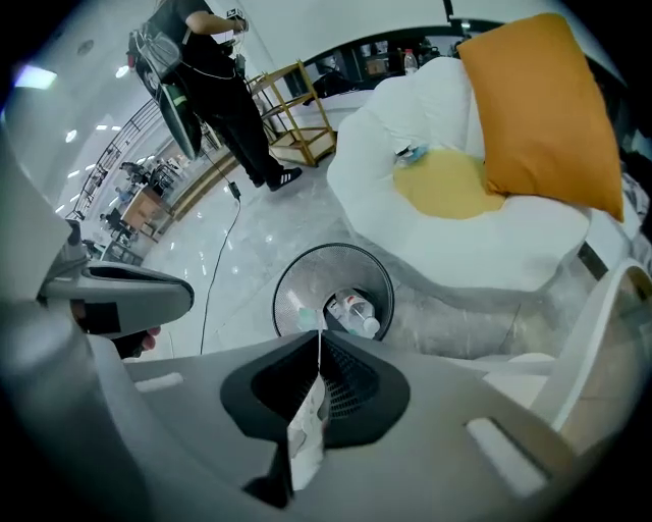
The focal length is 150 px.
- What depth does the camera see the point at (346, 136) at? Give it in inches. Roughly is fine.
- Approximately 20 inches
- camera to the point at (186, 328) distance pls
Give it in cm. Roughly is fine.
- Approximately 71 centimeters
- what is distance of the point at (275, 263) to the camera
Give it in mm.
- Approximately 714 millimeters
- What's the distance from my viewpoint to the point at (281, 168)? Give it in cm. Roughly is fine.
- Approximately 103 centimeters
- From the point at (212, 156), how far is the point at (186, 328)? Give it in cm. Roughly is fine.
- Approximately 296 centimeters
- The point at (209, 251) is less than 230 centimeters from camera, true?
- Yes
